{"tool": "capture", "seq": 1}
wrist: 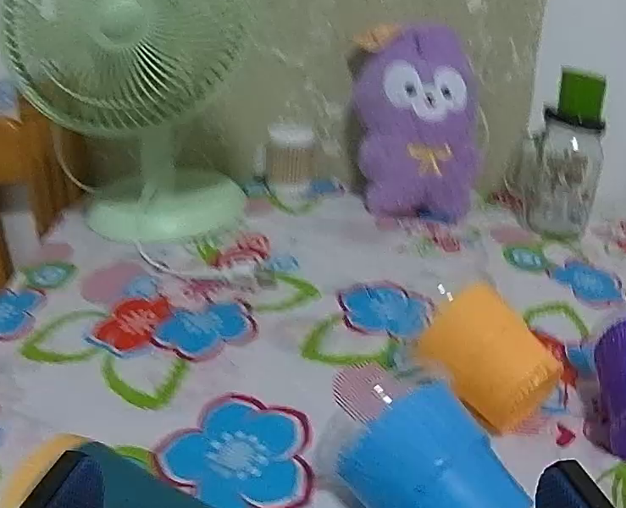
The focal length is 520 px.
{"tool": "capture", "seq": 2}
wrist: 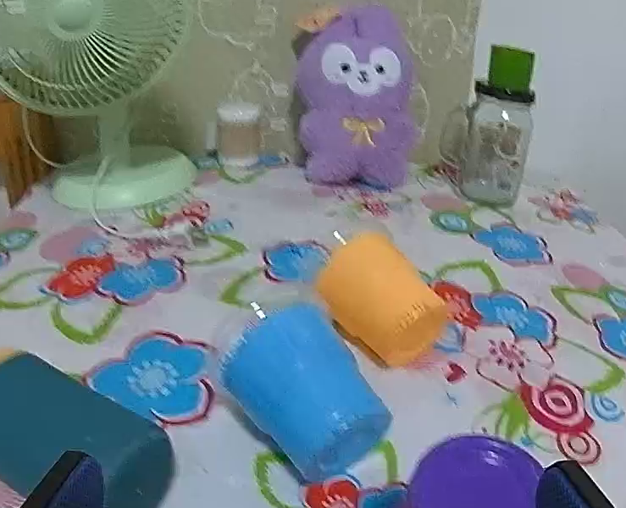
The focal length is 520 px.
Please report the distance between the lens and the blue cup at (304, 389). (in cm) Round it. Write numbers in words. twenty-three centimetres
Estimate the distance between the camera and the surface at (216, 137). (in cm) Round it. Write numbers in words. sixty-six centimetres
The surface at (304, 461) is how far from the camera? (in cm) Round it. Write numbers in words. twenty-three centimetres
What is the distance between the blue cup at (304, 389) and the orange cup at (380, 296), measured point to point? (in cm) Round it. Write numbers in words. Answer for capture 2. ten centimetres
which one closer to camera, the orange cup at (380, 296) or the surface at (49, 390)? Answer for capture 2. the surface at (49, 390)
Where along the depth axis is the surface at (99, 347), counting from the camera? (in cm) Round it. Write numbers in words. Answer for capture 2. thirty-three centimetres
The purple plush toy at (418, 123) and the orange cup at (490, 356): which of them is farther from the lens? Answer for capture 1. the purple plush toy
